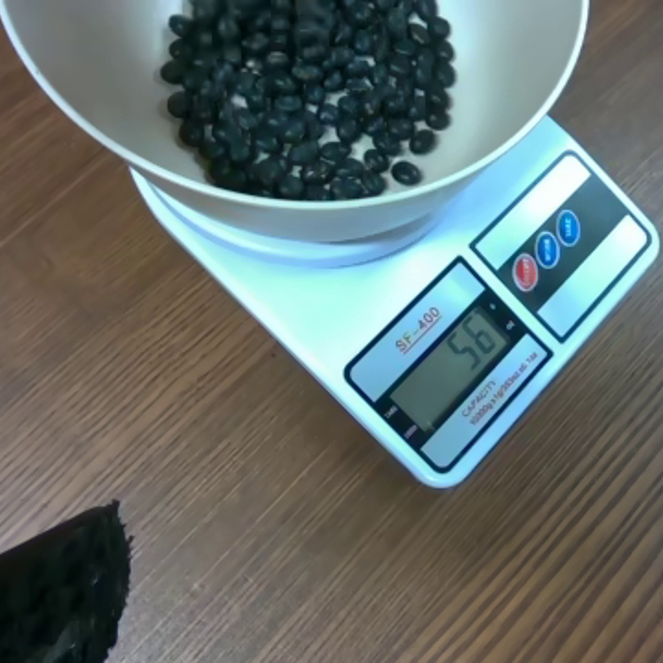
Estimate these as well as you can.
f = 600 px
Which way and how far, horizontally and vertically, to line the fingers up with the bowl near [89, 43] in centimeters?

11 centimeters to the left; 7 centimeters up.

By how much should the gripper move forward to bring its tips level with the bowl in centimeters?

14 centimeters.

whats the distance to the white scale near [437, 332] from the gripper fingers
Measure in centimeters.

14 centimeters.

